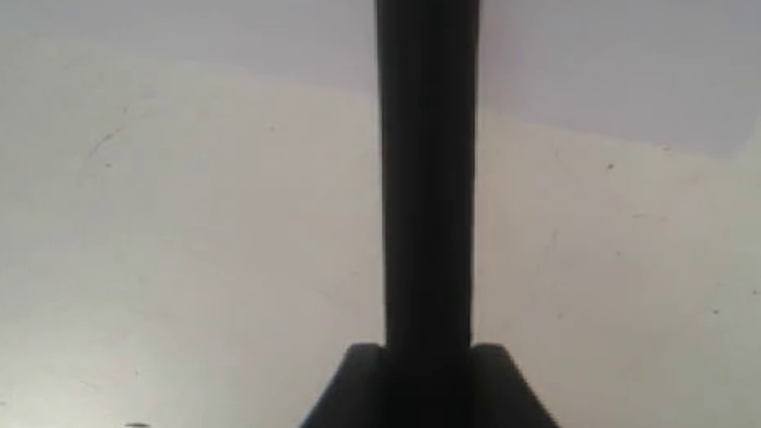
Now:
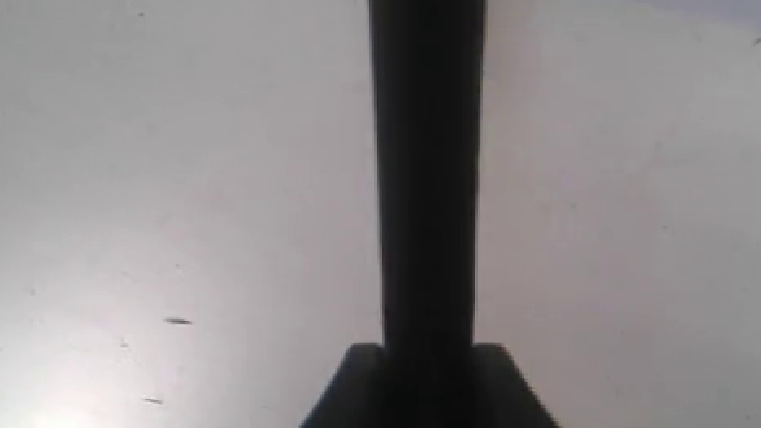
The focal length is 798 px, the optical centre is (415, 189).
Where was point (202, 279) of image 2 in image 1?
[160, 385]
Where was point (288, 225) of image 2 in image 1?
[238, 333]
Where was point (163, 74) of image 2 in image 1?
[127, 211]
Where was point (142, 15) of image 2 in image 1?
[109, 165]
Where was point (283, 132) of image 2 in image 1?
[233, 254]
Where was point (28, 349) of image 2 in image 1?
out of view
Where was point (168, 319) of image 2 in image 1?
[128, 424]
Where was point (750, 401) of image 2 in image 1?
out of view
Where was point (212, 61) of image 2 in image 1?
[169, 199]
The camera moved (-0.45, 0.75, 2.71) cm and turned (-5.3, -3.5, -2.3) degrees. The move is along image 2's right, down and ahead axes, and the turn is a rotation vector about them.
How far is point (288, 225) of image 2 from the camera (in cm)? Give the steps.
In image 1: (238, 333)
Lens distortion: small
Without the rotation = (238, 333) rotated by (5.3, 3.5, 2.3) degrees = (286, 251)
Disparity in y = 251 − 225 = 26 px
Pixels from centre = 251 − 189 = 62 px
Depth = (focal length × move down − pixels from centre × move ahead) / disparity = (798 × 0.75 − 62 × 2.71) / 26 = (598.5 − 168.02) / 26 = 430.48 / 26 = 16.6 cm
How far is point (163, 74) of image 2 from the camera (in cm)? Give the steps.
In image 1: (127, 211)
Lens distortion: small
Without the rotation = (127, 211) rotated by (5.3, 3.5, 2.3) degrees = (181, 127)
Disparity in y = 127 − 74 = 53 px
Pixels from centre = 127 − 189 = -62 px
Depth = (focal length × move down − pixels from centre × move ahead) / disparity = (798 × 0.75 − (-62) × 2.71) / 53 = (598.5 − (-168.02)) / 53 = 766.52 / 53 = 14.5 cm
